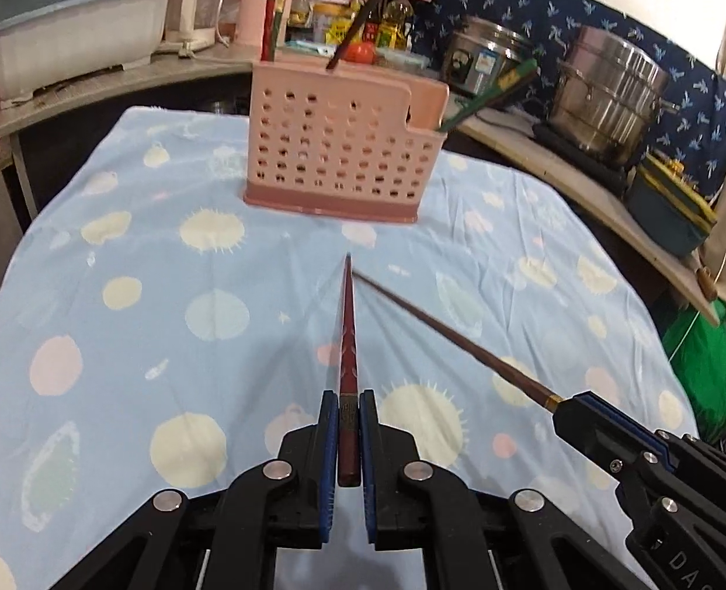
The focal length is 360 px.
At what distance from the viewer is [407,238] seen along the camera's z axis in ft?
1.17

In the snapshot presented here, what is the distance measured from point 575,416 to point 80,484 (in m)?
0.25

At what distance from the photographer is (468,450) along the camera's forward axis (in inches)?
8.37

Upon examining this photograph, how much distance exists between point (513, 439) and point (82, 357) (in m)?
0.30

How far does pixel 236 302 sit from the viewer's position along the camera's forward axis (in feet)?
0.83

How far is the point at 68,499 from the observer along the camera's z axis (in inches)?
4.76

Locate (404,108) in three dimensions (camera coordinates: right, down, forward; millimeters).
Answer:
(38, -163, 285)

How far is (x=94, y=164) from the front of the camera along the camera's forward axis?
33.4cm

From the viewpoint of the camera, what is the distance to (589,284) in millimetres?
381

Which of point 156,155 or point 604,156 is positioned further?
point 604,156

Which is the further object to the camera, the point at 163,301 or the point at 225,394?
the point at 163,301

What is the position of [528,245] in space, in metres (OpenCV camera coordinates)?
(0.205, -0.063, 0.409)

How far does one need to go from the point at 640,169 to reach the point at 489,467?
0.78m

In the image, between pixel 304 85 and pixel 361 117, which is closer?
pixel 304 85

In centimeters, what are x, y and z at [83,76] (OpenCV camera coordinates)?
(-55.8, -45.3, 45.9)

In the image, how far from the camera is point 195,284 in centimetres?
25.6

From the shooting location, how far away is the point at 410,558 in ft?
0.51

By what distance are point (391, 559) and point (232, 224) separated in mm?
297

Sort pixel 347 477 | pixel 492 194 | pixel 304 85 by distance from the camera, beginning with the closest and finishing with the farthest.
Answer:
pixel 347 477 → pixel 304 85 → pixel 492 194

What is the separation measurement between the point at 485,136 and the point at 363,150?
0.47 metres

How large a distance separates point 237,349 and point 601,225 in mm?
699

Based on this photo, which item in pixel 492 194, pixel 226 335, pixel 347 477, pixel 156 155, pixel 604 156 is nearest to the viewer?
pixel 347 477

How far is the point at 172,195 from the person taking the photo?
0.33 metres
